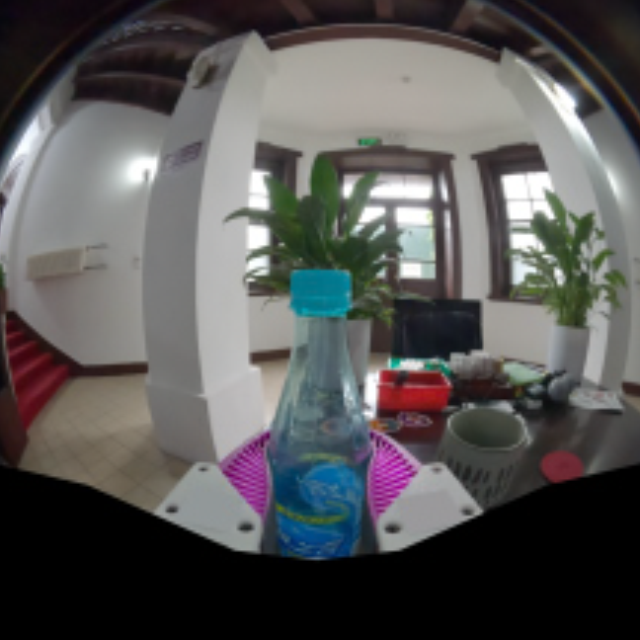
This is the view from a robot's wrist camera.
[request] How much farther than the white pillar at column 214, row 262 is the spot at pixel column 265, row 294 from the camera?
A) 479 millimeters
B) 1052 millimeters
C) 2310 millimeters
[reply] C
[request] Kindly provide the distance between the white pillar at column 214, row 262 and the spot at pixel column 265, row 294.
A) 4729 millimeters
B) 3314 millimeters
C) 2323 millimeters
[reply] C
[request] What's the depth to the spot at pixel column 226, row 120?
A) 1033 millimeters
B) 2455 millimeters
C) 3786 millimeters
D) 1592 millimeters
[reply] A
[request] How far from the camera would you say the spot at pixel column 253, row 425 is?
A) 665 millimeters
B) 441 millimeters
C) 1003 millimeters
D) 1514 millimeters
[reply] D
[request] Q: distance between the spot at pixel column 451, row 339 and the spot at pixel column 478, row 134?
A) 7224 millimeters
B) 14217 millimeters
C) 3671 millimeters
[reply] C
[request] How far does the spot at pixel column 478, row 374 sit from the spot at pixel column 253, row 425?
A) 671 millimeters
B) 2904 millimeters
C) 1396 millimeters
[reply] C
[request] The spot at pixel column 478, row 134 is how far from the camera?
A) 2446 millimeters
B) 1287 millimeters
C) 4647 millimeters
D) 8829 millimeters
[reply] A
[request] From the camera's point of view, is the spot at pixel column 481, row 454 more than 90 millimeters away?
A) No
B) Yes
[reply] B
